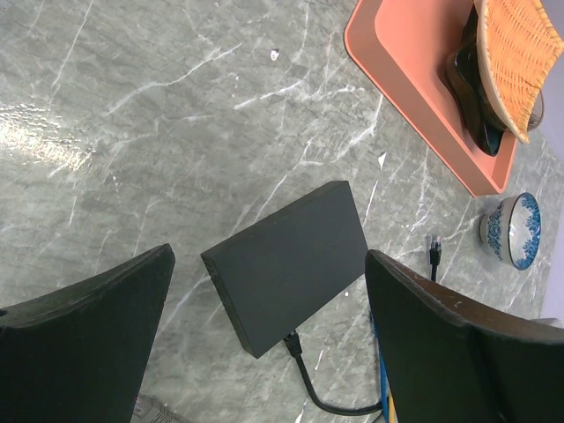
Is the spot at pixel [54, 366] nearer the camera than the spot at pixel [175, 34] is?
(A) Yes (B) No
(A) Yes
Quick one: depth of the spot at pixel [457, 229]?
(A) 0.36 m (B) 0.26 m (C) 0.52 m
(C) 0.52 m
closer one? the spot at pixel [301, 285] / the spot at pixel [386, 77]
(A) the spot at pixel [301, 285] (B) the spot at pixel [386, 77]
(A) the spot at pixel [301, 285]
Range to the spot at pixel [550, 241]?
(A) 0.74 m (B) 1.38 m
(A) 0.74 m
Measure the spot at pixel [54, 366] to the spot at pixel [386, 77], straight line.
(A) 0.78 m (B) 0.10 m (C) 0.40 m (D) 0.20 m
(C) 0.40 m
